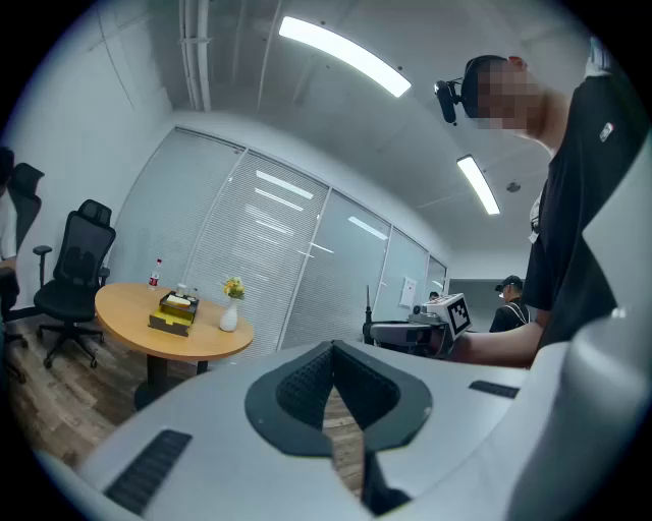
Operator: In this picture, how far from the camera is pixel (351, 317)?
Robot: 73.3 in
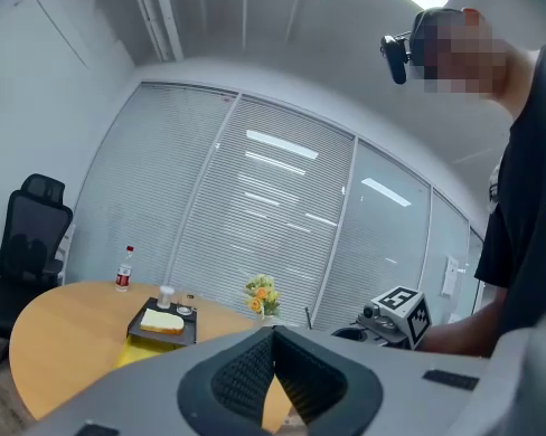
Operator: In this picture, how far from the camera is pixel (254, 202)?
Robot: 47.3 in
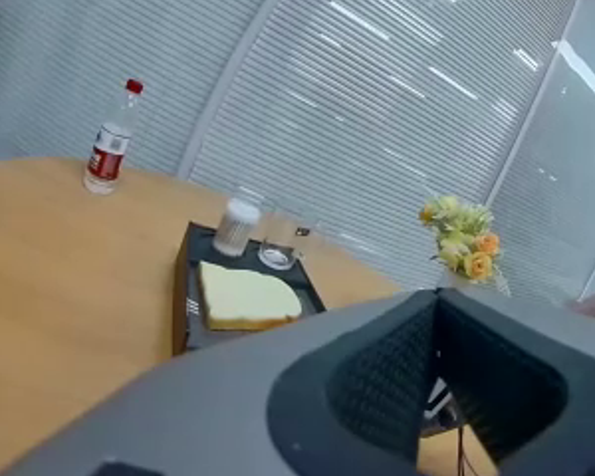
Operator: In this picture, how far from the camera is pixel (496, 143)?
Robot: 38.7 in
